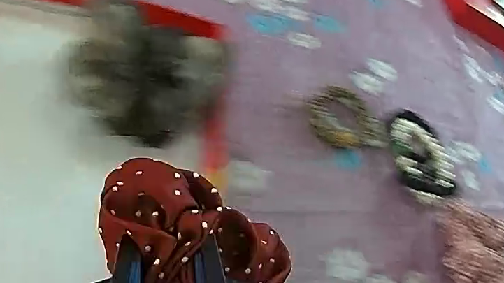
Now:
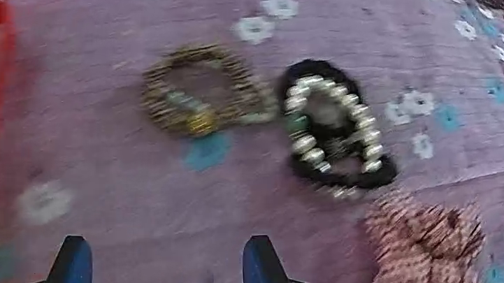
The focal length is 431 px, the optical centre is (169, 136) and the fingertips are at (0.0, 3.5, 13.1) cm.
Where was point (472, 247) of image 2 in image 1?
out of view
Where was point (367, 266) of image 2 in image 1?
[440, 249]
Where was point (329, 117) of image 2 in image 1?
[418, 149]
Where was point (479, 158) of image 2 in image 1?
out of view
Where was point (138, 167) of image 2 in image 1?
[306, 162]
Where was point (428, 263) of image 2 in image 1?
[485, 250]
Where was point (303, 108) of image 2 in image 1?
[407, 140]
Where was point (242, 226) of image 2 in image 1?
[369, 211]
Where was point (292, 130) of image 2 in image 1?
[400, 154]
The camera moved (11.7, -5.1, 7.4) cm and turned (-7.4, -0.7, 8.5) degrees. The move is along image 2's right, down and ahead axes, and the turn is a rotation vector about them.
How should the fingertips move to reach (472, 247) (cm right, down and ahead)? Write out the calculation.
Match in image 1: out of view, so can't triangulate
Estimated depth ~ 19.6 cm
Right of the camera ~ 17.3 cm
Down from the camera ~ 6.4 cm
Offset = (right, down, depth) - fingertips = (17.3, 6.4, 19.6) - (0.0, 3.5, 13.1) = (17.3, 2.9, 6.5) cm
Is that point where the fingertips would close? no
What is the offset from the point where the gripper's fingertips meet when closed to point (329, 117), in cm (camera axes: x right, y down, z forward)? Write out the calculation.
Match in image 1: (418, 149)
Lens distortion: too large to triangulate
Estimated depth ~ 24.9 cm
Right of the camera ~ 9.7 cm
Down from the camera ~ -1.2 cm
Offset = (right, down, depth) - fingertips = (9.7, -1.2, 24.9) - (0.0, 3.5, 13.1) = (9.7, -4.7, 11.8) cm
Is that point where the fingertips would close? no
